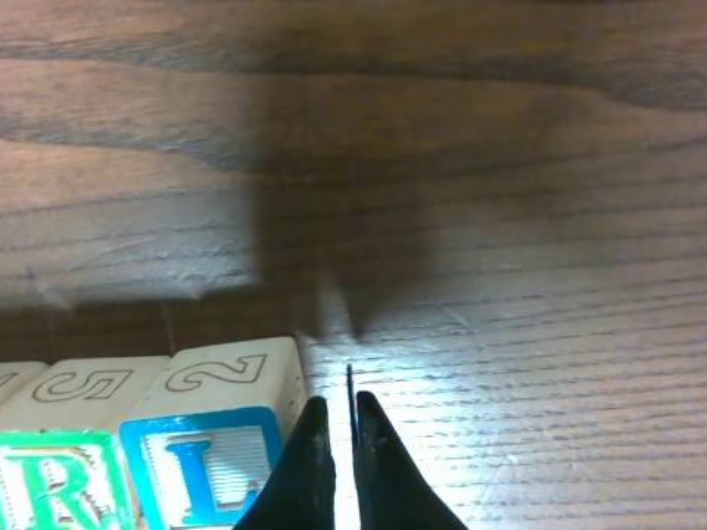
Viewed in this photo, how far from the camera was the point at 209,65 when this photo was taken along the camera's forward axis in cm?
9.7

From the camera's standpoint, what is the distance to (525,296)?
0.109 metres

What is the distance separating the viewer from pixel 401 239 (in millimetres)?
106

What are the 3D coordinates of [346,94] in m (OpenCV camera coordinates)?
(-0.001, -0.035, 0.098)

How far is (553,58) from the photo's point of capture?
3.79 inches

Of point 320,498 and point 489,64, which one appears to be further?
point 489,64

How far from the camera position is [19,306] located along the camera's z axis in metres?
0.111

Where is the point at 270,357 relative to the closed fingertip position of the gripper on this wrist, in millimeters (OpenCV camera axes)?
(-13, -15, 8)

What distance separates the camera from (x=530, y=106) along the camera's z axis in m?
0.099

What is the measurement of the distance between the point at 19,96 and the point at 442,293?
10.2 centimetres

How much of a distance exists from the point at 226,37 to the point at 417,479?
3.47 inches

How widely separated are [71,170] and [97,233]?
1.5 centimetres

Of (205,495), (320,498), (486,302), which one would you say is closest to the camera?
(320,498)

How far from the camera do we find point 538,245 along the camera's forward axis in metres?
0.106

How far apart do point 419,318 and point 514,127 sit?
0.046m

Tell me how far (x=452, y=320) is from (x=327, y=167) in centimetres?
4.5

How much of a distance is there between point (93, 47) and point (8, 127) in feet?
0.088

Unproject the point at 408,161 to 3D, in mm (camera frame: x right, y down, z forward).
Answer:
(12, -22, 102)

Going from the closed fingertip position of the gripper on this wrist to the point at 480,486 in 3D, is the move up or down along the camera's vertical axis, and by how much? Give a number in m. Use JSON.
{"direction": "down", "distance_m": 0.022}

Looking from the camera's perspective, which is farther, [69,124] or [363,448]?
[69,124]

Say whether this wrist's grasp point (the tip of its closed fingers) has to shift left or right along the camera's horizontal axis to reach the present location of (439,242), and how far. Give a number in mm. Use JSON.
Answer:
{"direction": "right", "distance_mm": 24}

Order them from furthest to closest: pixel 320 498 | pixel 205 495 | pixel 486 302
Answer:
pixel 486 302, pixel 205 495, pixel 320 498

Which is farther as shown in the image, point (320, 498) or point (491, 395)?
point (491, 395)

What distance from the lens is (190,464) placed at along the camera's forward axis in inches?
3.39

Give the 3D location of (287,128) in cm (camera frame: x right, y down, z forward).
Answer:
(-1.4, -2.9, 10.0)

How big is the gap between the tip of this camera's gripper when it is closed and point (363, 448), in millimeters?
23

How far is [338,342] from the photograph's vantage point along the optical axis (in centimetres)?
11.3
